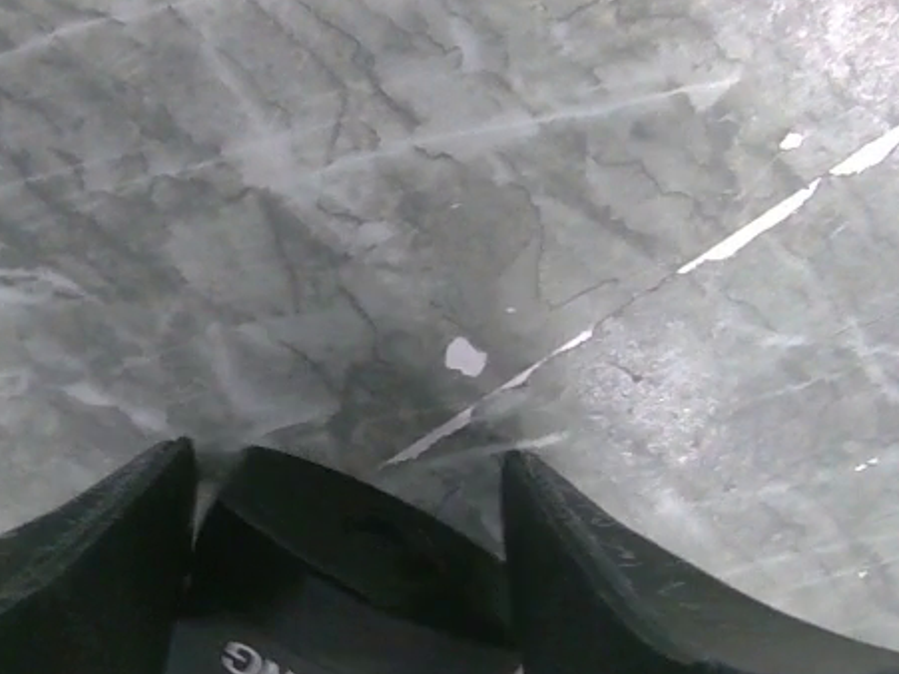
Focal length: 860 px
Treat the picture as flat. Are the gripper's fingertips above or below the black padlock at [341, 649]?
above
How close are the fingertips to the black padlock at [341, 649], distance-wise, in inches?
1.3 in
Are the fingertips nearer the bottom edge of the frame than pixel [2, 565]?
no
